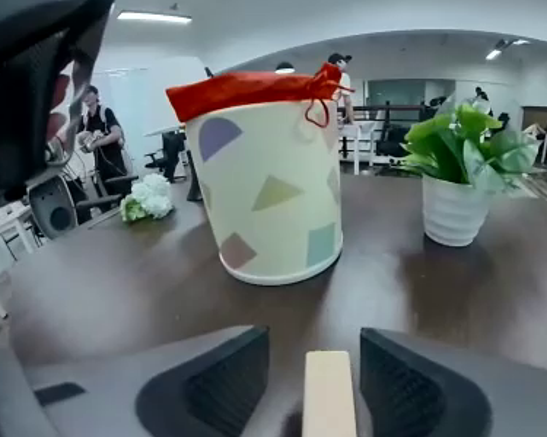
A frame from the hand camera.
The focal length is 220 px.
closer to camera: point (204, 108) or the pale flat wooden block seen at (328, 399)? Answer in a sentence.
Looking at point (204, 108) and the pale flat wooden block seen at (328, 399), the camera sits closer to the pale flat wooden block seen at (328, 399).
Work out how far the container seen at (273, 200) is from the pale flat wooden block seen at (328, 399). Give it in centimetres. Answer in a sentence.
A string stretched from the container seen at (273, 200) to the pale flat wooden block seen at (328, 399) would measure 16.5 centimetres.
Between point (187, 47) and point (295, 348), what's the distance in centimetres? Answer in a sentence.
Measured in 3D, the distance from point (187, 47) to point (295, 348) is 609.7 centimetres.
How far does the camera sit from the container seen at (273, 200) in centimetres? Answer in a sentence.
The camera sees the container seen at (273, 200) at a depth of 20.7 centimetres.
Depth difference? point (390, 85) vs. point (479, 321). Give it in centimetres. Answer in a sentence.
The distance from the camera to point (390, 85) minus the distance to point (479, 321) comes out to 383.7 centimetres.
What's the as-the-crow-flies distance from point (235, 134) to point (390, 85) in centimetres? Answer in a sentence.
The vector from point (235, 134) to point (390, 85) has a length of 540.1 centimetres.
